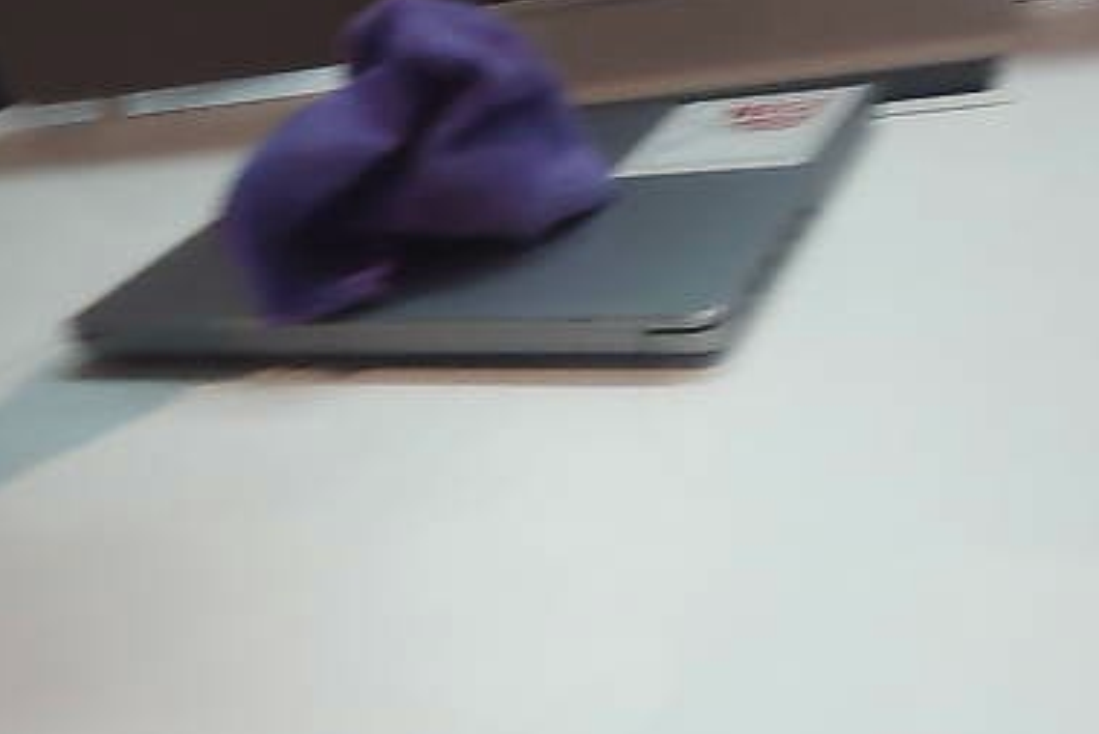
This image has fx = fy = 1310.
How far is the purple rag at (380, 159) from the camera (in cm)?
53.8
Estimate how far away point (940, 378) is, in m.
0.422
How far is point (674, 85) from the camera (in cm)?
77.7
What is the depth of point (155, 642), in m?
0.405
